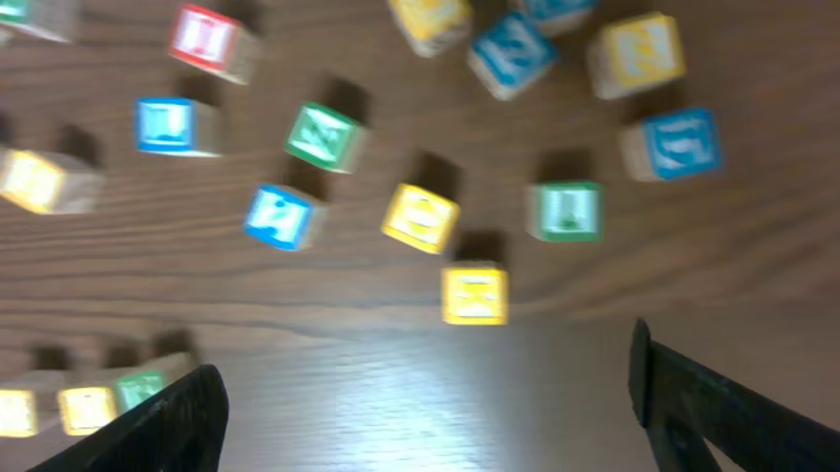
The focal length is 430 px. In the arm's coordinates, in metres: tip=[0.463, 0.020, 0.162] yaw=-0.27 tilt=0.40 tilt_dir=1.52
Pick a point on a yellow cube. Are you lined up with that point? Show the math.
Yellow cube: pixel (474, 283)
Going straight down, the gripper lands at: (442, 279)
Gap right in the picture ≈ 0.019 m
Gap up in the picture ≈ 0.003 m
Picture right, in the arm's axes = (cos(yaw), sin(yaw)) = (cos(-0.27), sin(-0.27)) = (0.964, -0.267)
Picture up, in the arm's axes = (-sin(yaw), cos(yaw)) = (0.267, 0.964)
Move = gap right · picture right + gap up · picture up = 0.019 · (0.964, -0.267) + 0.003 · (0.267, 0.964) = (0.019, -0.002) m
New position = tip + move = (0.463, 0.020) + (0.019, -0.002) = (0.482, 0.018) m
Length of the move = √(0.019² + (-0.002)²) = 0.019 m
Lined up (within 0.02 m)? 0.019 < 0.02, so yes
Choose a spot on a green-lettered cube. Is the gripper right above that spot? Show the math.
Green-lettered cube: pixel (328, 135)
Going straight down, the gripper lands at: (442, 279)
Gap right in the picture ≈ -0.061 m
Gap up in the picture ≈ 0.083 m
Picture right, in the arm's axes = (cos(yaw), sin(yaw)) = (cos(-0.27), sin(-0.27)) = (0.964, -0.267)
Picture up, in the arm's axes = (-sin(yaw), cos(yaw)) = (0.267, 0.964)
Move = gap right · picture right + gap up · picture up = -0.061 · (0.964, -0.267) + 0.083 · (0.267, 0.964) = (-0.037, 0.096) m
New position = tip + move = (0.463, 0.020) + (-0.037, 0.096) = (0.426, 0.116) m
Length of the move = √((-0.037)² + 0.096²) = 0.103 m
Lined up (within 0.02 m)? 0.103 ≥ 0.02, so no
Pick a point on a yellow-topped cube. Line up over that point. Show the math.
Yellow-topped cube: pixel (421, 216)
Going straight down, the gripper lands at: (442, 279)
Gap right in the picture ≈ -0.011 m
Gap up in the picture ≈ 0.039 m
Picture right, in the arm's axes = (cos(yaw), sin(yaw)) = (cos(-0.27), sin(-0.27)) = (0.964, -0.267)
Picture up, in the arm's axes = (-sin(yaw), cos(yaw)) = (0.267, 0.964)
Move = gap right · picture right + gap up · picture up = -0.011 · (0.964, -0.267) + 0.039 · (0.267, 0.964) = (0.000, 0.041) m
New position = tip + move = (0.463, 0.020) + (0.000, 0.041) = (0.463, 0.061) m
Length of the move = √(0.000² + 0.041²) = 0.041 m
Already lined up (within 0.02 m)? 0.041 ≥ 0.02, so no
